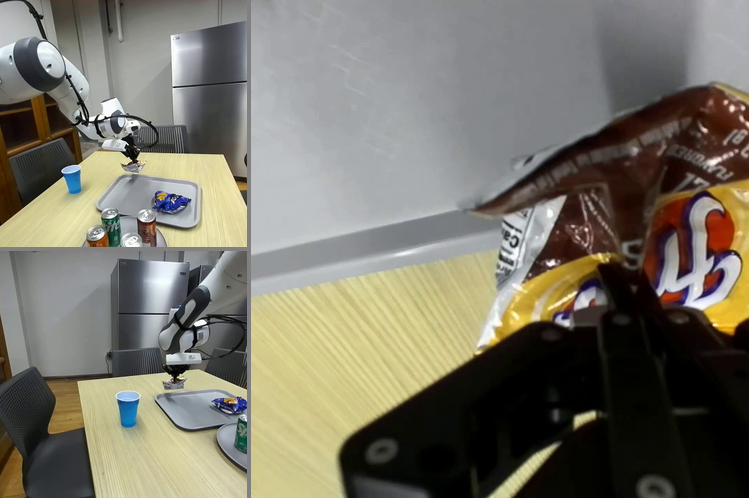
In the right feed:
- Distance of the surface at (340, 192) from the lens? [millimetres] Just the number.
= 277
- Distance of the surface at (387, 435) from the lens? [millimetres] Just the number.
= 90
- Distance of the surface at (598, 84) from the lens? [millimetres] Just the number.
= 222
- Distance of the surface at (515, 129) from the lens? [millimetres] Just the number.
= 241
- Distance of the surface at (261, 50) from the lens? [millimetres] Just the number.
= 231
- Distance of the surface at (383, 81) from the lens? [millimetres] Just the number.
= 234
